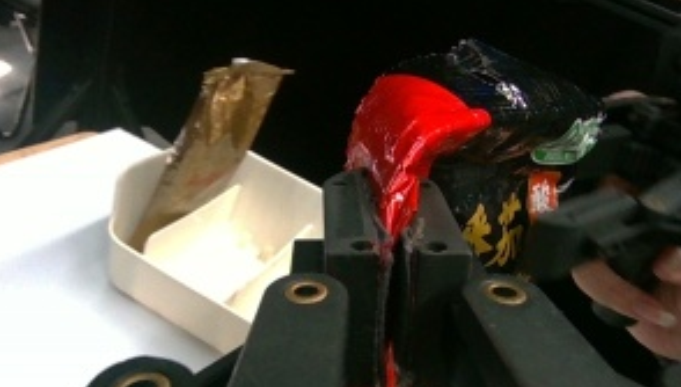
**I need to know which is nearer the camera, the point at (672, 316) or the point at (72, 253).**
the point at (672, 316)

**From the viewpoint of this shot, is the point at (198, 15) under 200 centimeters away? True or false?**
true

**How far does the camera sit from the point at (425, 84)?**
11.0 centimeters

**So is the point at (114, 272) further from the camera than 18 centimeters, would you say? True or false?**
true

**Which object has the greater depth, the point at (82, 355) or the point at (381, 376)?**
the point at (82, 355)

